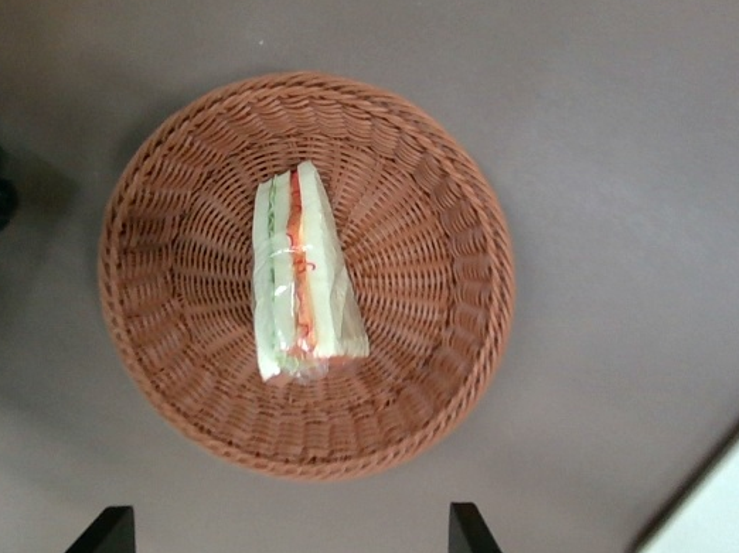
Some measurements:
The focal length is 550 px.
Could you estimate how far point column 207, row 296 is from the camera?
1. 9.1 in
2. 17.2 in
2
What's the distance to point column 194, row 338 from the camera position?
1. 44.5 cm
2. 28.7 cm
1
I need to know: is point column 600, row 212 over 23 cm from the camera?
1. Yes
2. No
1
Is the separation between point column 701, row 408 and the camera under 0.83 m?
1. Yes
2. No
1
